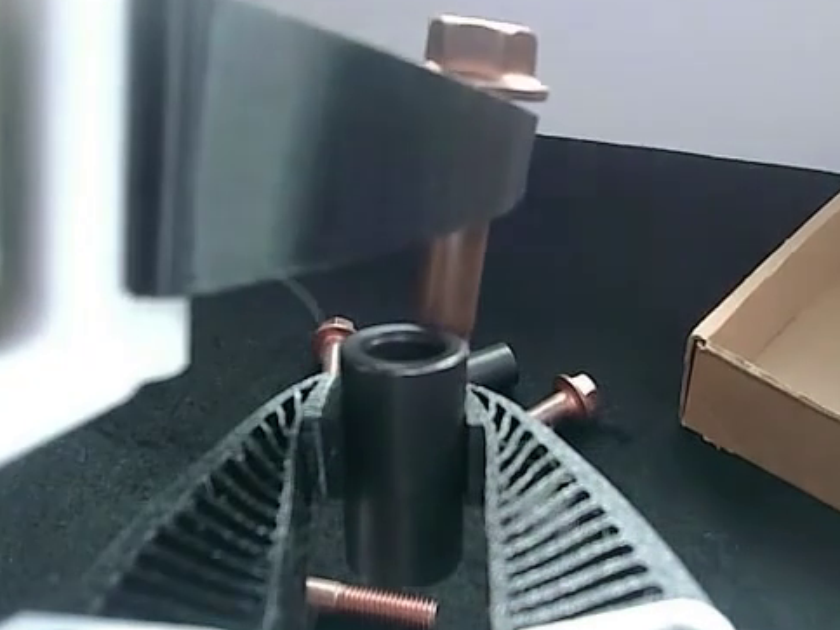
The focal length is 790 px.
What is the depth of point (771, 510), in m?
0.252
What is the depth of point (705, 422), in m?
0.271
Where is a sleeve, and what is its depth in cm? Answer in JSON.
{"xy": [399, 456], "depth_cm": 11.7}
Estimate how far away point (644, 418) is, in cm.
28.8
